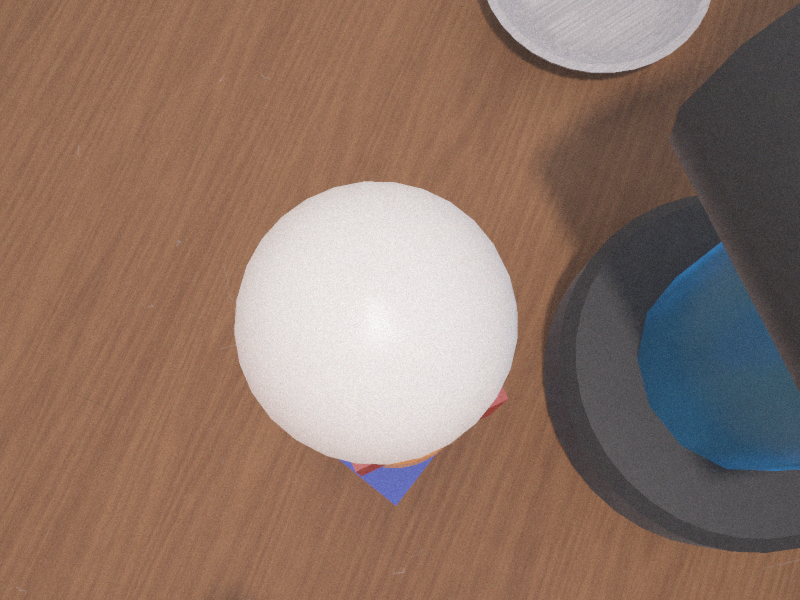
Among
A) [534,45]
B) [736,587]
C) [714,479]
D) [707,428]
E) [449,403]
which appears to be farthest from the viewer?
[534,45]

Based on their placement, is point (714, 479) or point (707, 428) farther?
point (714, 479)

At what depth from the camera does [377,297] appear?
11.1 cm

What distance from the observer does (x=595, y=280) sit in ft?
0.850

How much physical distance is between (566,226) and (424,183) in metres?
0.052

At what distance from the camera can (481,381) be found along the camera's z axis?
0.391 ft

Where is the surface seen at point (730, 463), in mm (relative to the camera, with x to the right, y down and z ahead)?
(91, 45, 238)

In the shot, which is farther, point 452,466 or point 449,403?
point 452,466

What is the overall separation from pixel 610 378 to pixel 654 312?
0.023m

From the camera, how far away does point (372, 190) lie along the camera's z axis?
123mm

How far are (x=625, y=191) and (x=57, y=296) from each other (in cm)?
19.9

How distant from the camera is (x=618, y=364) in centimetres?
25.3

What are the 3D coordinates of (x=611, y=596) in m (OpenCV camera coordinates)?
(0.067, 0.093, 0.272)

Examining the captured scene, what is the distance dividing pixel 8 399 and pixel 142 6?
148 mm

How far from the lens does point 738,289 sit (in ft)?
0.594

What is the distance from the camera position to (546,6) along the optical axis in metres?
0.314

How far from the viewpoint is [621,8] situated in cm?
31.4
